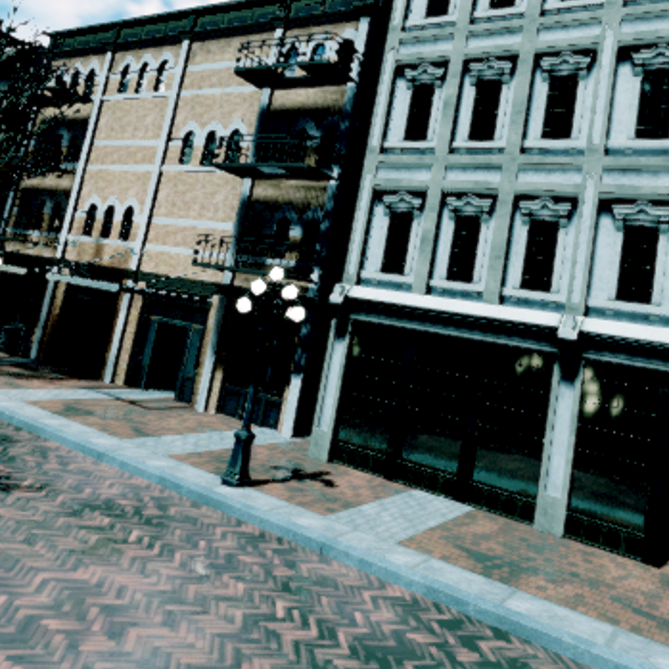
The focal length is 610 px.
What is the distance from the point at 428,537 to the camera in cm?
983

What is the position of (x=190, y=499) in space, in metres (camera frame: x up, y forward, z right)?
(-2.46, 10.50, -2.17)

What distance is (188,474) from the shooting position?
37.1 ft

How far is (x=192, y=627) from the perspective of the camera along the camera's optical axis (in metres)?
6.69

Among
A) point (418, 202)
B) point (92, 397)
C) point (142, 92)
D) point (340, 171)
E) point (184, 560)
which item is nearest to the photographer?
point (184, 560)

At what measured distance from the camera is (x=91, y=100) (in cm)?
2190

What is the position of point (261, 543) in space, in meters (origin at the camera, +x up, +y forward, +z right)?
(-2.73, 9.07, -0.91)

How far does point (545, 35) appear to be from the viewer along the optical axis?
11.3 metres

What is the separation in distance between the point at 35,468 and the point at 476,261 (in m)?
8.42

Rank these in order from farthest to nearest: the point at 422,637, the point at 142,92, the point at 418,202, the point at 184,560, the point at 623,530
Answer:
1. the point at 142,92
2. the point at 418,202
3. the point at 623,530
4. the point at 184,560
5. the point at 422,637

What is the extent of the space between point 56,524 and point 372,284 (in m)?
7.28

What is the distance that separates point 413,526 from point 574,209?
6.26 m

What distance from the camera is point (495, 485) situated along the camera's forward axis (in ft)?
38.1

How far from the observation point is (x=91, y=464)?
38.0ft

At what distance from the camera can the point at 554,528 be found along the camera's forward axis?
35.4 ft

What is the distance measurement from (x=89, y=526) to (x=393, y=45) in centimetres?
1114

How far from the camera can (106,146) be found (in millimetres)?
21330

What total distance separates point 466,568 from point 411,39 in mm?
10853

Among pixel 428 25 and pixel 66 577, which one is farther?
pixel 428 25

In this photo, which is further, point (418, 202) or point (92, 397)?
point (92, 397)

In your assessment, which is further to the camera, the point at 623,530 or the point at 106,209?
the point at 106,209

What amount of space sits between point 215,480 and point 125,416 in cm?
496

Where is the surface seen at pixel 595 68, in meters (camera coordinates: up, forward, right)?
(5.20, 10.82, 5.09)
